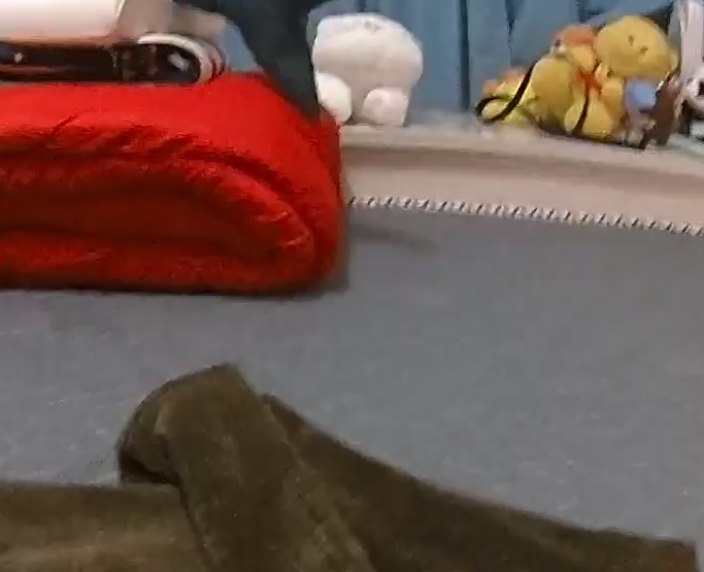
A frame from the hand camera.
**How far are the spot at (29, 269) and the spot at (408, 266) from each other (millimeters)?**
503 mm.

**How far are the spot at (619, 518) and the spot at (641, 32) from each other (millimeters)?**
1274 mm.

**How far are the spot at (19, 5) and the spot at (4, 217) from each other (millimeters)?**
309 mm.

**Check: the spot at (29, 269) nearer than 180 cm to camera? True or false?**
True.

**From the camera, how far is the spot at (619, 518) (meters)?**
0.484 m.

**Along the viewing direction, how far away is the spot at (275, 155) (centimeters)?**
90.3 cm.

